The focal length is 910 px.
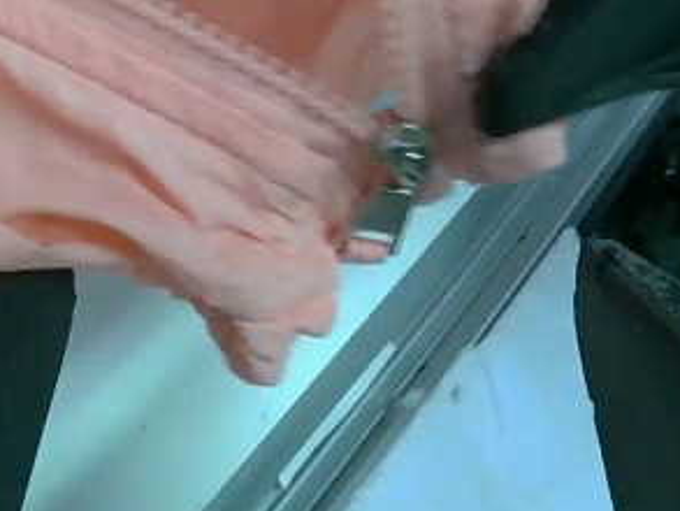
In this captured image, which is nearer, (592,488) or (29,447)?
(29,447)

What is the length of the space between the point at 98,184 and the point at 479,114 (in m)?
0.05

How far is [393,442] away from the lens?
14.00 inches

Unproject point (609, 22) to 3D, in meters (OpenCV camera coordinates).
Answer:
(0.037, -0.032, 0.123)

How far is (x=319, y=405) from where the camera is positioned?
334mm

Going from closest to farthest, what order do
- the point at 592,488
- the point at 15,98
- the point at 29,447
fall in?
the point at 15,98, the point at 29,447, the point at 592,488

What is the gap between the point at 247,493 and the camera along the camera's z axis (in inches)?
12.25

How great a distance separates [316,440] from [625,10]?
238mm

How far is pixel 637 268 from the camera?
125 mm

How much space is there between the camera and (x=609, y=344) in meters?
0.13

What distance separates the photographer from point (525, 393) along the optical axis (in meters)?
0.41

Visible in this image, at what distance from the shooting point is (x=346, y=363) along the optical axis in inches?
13.50

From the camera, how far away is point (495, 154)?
0.13 m

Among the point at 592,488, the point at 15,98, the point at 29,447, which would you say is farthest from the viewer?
the point at 592,488

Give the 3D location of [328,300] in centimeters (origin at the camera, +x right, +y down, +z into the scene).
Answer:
(-0.2, 0.6, 13.7)

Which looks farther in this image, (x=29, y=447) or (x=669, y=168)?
(x=669, y=168)

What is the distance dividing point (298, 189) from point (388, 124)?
1.6 centimetres

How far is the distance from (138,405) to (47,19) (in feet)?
0.62

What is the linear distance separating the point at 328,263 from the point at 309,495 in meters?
0.21

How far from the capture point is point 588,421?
0.45 metres

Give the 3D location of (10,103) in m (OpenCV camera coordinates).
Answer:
(-0.042, -0.019, 0.114)
